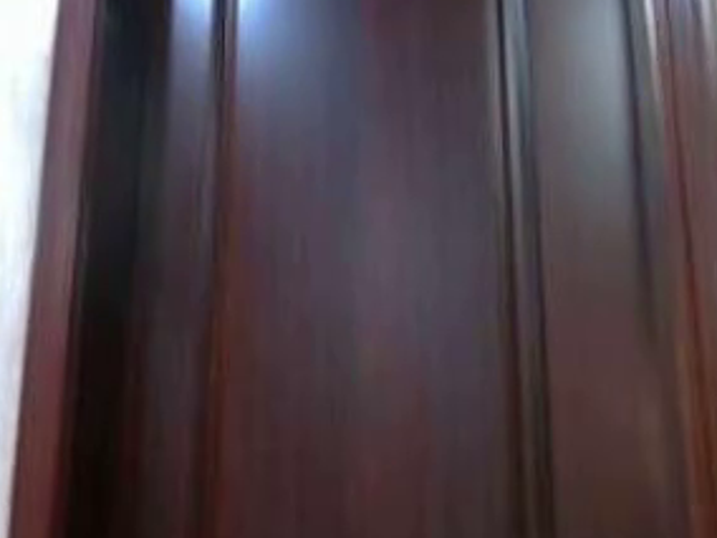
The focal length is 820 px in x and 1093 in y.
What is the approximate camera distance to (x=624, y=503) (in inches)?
31.14

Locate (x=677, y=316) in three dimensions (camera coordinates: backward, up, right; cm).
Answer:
(-76.9, -3.5, 27.5)

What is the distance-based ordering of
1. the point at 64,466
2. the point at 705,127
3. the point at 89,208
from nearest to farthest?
the point at 705,127 → the point at 64,466 → the point at 89,208

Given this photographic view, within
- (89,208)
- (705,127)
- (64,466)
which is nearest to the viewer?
(705,127)

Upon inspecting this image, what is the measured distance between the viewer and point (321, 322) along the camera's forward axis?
96.2cm

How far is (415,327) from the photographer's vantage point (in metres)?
0.93

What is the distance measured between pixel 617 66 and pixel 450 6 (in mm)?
206

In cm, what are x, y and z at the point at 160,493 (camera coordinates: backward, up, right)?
(-95.8, -20.3, -24.2)

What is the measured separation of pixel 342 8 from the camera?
1084 mm

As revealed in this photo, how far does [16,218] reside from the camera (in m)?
1.05

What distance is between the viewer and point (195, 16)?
1.16 metres

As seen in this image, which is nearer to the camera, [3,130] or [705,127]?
[705,127]

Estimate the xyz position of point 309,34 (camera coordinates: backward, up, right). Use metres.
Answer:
(-1.092, 0.225, -0.069)

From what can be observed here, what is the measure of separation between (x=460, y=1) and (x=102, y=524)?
25.02 inches

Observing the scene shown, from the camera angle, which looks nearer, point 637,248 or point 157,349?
point 637,248

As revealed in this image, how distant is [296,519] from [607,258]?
1.250 ft

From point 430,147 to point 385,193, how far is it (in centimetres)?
6.4

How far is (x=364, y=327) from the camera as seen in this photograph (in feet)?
3.10

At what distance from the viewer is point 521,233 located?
0.92m

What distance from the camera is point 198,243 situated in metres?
1.05

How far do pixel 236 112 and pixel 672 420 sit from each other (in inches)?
23.64

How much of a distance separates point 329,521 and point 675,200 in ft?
1.35
